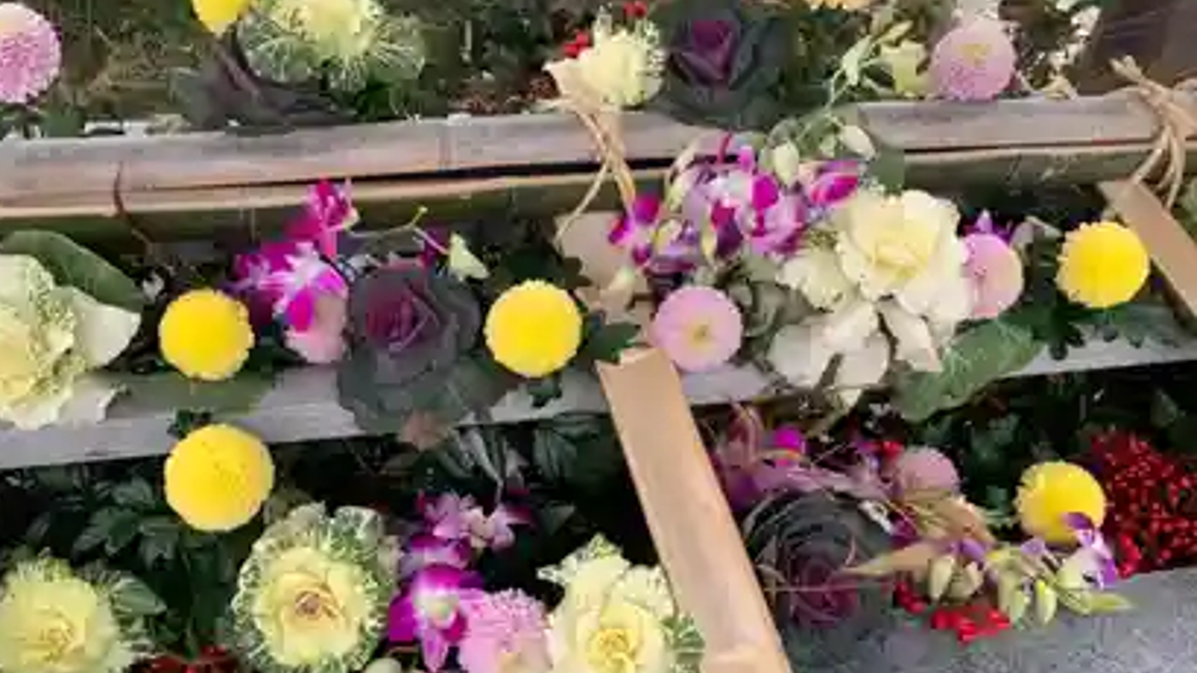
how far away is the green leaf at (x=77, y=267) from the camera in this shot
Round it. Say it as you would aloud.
one hundred fifty-one centimetres
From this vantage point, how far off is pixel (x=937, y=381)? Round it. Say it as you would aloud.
one hundred sixty-one centimetres
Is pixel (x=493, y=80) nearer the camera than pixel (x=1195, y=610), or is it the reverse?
pixel (x=1195, y=610)
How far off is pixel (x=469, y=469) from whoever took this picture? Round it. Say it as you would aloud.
one hundred sixty-six centimetres
